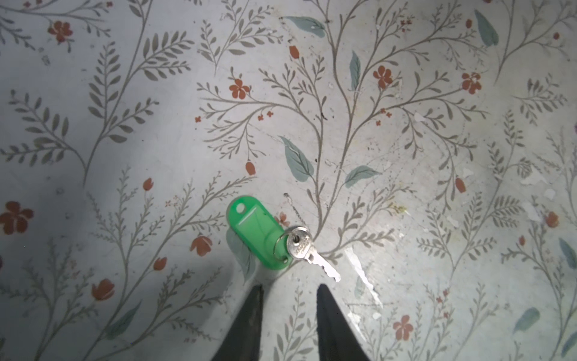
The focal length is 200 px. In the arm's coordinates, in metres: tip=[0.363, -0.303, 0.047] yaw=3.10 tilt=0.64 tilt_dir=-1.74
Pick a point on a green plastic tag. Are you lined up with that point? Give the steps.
Green plastic tag: at (255, 226)
Going straight down, the gripper lands at: (282, 277)
Gap right in the image ≈ -0.016 m
Gap up in the image ≈ 0.029 m
Image right, in the arm's axes = (cos(yaw), sin(yaw)) = (cos(3.10), sin(3.10)) = (-0.999, 0.042)
Image up, in the arm's axes = (-sin(yaw), cos(yaw)) = (-0.042, -0.999)
Move = gap right × image right + gap up × image up = -0.016 × (-0.999, 0.042) + 0.029 × (-0.042, -0.999) = (0.015, -0.030) m
Goal = tip + move = (0.363, -0.303) + (0.015, -0.030) = (0.378, -0.333) m
Distance to move = √(0.015² + (-0.030)²) = 0.034 m
Lined up (within 0.02 m)? 0.034 ≥ 0.02, so no
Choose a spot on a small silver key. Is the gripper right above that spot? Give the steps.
Small silver key: at (301, 248)
Going straight down, the gripper lands at: (282, 277)
Gap right in the image ≈ 0.012 m
Gap up in the image ≈ 0.016 m
Image right, in the arm's axes = (cos(yaw), sin(yaw)) = (cos(3.10), sin(3.10)) = (-0.999, 0.042)
Image up, in the arm's axes = (-sin(yaw), cos(yaw)) = (-0.042, -0.999)
Move = gap right × image right + gap up × image up = 0.012 × (-0.999, 0.042) + 0.016 × (-0.042, -0.999) = (-0.013, -0.015) m
Goal = tip + move = (0.363, -0.303) + (-0.013, -0.015) = (0.350, -0.318) m
Distance to move = √((-0.013)² + (-0.015)²) = 0.01985 m
Lined up (within 0.02 m)? 0.01985 < 0.02, so yes
